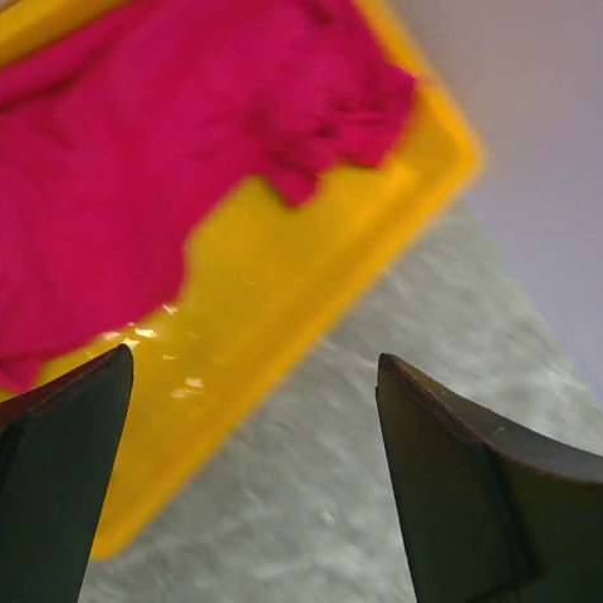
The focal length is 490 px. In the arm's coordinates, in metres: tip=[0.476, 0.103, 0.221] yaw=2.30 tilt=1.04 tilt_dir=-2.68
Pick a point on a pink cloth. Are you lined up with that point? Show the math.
Pink cloth: at (40, 195)
Where the gripper would land if lowered vertically: (143, 357)
Error right in the picture ≈ -0.067 m
Error up in the picture ≈ 0.089 m
Picture right, in the arm's axes = (cos(yaw), sin(yaw)) = (cos(2.30), sin(2.30)) = (-0.666, 0.746)
Picture up, in the arm's axes = (-sin(yaw), cos(yaw)) = (-0.746, -0.666)
Move = error right · picture right + error up · picture up = -0.067 · (-0.666, 0.746) + 0.089 · (-0.746, -0.666) = (-0.022, -0.109) m
New position = tip + move = (0.476, 0.103) + (-0.022, -0.109) = (0.454, -0.006) m
Distance to move = √((-0.022)² + (-0.109)²) = 0.111 m
Lined up (within 0.02 m)? 0.111 ≥ 0.02, so no
